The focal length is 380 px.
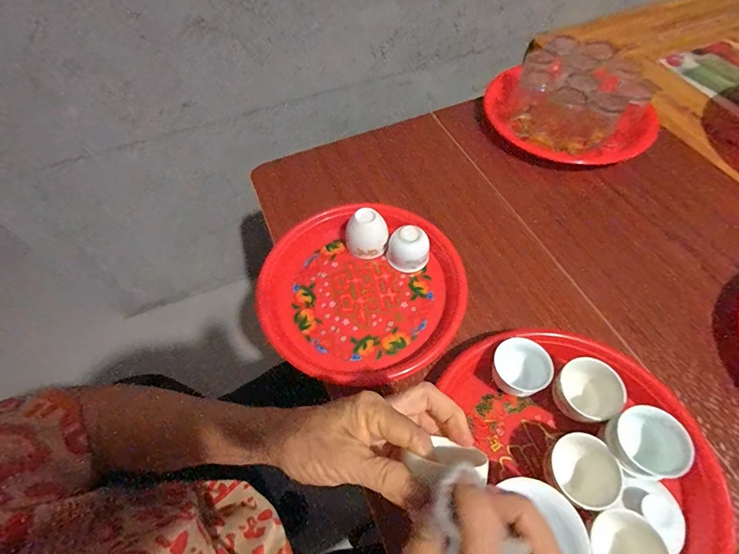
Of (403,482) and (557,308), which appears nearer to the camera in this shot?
(403,482)

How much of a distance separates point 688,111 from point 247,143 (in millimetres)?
821

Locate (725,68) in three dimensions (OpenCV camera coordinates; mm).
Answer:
(693, -405, 742)

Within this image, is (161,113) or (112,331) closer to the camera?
(161,113)

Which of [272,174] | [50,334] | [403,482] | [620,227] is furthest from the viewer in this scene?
[50,334]

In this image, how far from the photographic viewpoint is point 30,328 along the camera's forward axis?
3.090ft

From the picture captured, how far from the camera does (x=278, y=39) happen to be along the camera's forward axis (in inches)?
25.99

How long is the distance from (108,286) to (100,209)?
0.798 ft

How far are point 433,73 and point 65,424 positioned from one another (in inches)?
32.95

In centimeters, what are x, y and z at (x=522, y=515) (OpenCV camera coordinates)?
(8.1, 12.6, 20.2)

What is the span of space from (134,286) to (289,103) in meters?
0.637

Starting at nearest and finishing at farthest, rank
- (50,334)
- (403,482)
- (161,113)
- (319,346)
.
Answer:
1. (403,482)
2. (319,346)
3. (161,113)
4. (50,334)

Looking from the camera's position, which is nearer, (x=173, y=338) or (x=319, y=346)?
(x=319, y=346)

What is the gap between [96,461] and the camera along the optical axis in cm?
27.3

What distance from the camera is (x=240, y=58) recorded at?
0.659 meters

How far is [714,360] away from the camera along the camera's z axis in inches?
16.05

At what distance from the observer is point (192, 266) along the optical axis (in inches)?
40.33

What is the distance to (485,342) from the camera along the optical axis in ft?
1.307

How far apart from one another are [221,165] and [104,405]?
629 mm

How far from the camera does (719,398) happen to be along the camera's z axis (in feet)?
1.254

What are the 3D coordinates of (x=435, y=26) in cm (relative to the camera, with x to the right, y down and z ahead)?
(12.4, -47.6, 72.4)

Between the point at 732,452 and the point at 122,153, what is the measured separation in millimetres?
975

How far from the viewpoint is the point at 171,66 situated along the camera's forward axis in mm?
623
